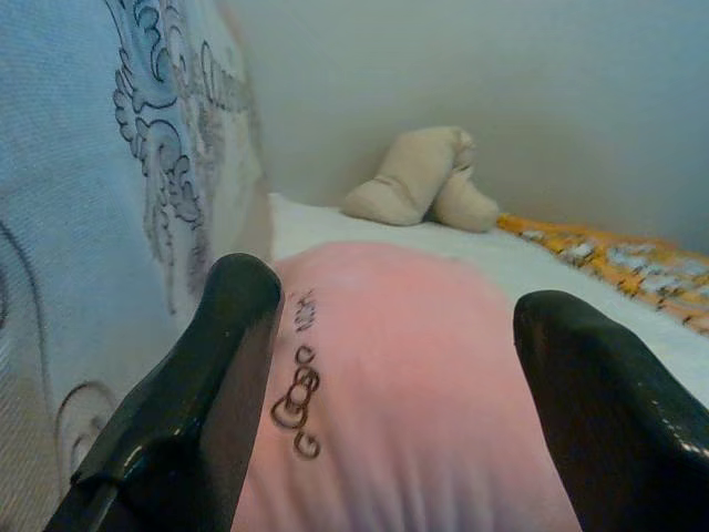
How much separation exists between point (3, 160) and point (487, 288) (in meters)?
0.346

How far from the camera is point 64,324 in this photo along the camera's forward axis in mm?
126

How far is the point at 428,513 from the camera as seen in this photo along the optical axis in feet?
0.658

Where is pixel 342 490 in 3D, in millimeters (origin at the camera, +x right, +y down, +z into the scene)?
(-7, 103, 204)

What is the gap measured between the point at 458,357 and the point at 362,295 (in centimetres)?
8.5

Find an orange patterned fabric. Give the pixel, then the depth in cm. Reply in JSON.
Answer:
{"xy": [620, 267], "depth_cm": 118.6}

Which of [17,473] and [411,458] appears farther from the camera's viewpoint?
[411,458]

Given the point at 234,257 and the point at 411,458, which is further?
the point at 411,458

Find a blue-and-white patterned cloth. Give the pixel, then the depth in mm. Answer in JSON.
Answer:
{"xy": [78, 222], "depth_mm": 137}

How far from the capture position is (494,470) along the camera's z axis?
20.5 centimetres

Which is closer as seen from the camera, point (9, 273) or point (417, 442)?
point (9, 273)

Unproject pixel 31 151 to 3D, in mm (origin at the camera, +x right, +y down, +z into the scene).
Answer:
(-86, -30, 118)

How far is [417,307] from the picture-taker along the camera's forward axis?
31.1 centimetres

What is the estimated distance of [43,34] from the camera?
0.128m

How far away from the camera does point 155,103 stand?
0.690 ft

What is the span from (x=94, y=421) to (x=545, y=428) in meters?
0.131

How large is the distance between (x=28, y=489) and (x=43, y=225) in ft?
0.218

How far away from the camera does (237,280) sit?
9.1 cm

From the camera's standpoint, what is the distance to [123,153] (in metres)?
0.173
